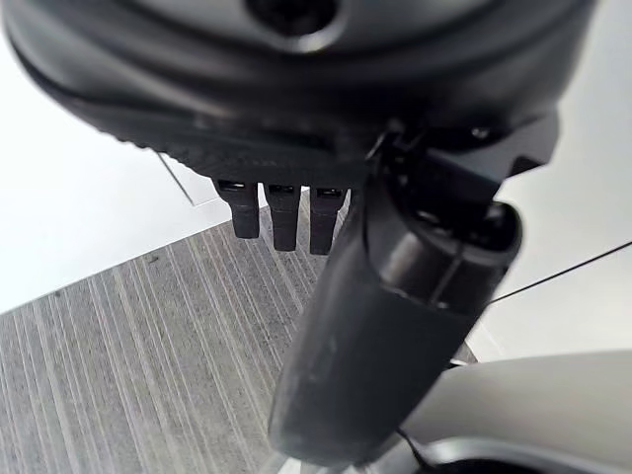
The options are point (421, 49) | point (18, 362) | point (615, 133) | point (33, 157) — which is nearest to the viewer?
point (421, 49)

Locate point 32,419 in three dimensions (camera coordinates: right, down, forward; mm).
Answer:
(-543, 313, 532)

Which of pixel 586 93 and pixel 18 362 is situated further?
pixel 18 362

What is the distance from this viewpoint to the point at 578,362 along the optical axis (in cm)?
7.8

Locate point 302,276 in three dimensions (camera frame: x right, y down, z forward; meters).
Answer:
(-0.059, 0.061, 0.644)

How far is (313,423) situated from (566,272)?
1.203 ft

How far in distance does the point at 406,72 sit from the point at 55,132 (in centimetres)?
48.0

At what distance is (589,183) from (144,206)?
2.025ft

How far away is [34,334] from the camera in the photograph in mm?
585

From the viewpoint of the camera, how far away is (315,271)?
0.65 metres

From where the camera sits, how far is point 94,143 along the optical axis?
39.4 centimetres

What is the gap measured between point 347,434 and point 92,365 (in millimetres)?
704

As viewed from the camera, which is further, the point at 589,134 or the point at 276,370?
the point at 276,370

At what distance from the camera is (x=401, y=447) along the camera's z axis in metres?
0.07

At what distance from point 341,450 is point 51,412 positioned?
736 mm

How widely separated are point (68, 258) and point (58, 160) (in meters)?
0.24

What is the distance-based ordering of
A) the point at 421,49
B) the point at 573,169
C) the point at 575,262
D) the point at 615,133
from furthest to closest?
the point at 575,262 > the point at 573,169 > the point at 615,133 > the point at 421,49

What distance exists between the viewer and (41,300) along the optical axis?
23.98 inches

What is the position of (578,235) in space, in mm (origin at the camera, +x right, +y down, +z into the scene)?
(242, -12, 292)

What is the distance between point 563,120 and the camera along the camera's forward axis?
25.4cm

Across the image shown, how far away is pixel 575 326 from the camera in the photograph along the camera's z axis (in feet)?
1.15

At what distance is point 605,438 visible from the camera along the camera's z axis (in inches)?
1.80

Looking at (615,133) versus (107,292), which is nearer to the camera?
(615,133)
